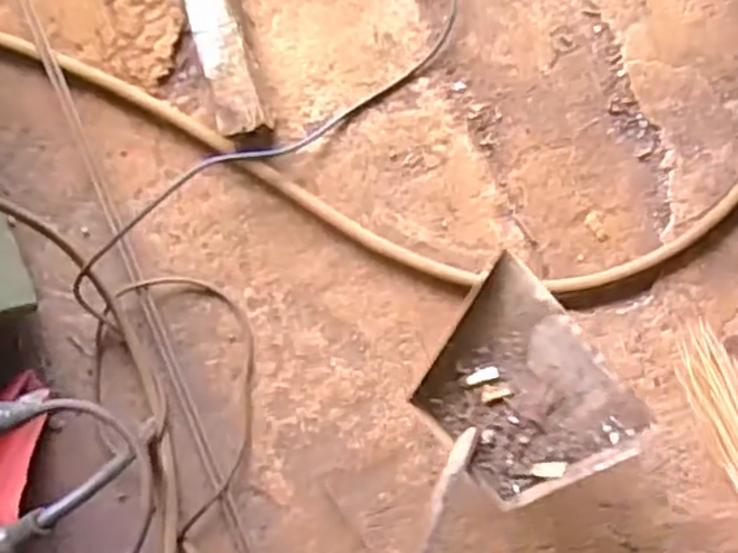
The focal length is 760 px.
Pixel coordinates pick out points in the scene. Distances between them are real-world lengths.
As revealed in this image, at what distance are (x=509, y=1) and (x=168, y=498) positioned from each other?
742 millimetres

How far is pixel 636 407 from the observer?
78.9cm

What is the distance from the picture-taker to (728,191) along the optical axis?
87.8 cm

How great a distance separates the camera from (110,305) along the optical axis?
38.54 inches

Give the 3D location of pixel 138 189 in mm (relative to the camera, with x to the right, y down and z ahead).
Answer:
(-280, -107, 994)

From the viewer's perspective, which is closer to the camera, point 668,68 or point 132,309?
point 668,68

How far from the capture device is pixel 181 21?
3.187ft

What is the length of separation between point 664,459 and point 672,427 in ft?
0.137

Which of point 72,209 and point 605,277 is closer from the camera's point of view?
point 605,277

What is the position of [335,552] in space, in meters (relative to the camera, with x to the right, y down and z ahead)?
(-0.038, 0.351, 0.980)

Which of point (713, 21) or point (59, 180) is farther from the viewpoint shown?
point (59, 180)

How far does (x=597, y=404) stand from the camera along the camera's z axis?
79.2cm

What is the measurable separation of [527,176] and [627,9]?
233mm

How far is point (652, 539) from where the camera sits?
0.912 metres

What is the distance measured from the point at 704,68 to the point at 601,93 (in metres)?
0.127

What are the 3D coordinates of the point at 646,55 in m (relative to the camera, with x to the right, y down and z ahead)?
(0.335, -0.266, 0.884)

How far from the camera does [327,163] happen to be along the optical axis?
960 millimetres

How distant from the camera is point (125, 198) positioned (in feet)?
3.272

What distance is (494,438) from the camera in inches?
31.98

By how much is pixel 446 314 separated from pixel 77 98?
52.2cm

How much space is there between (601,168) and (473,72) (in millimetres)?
197
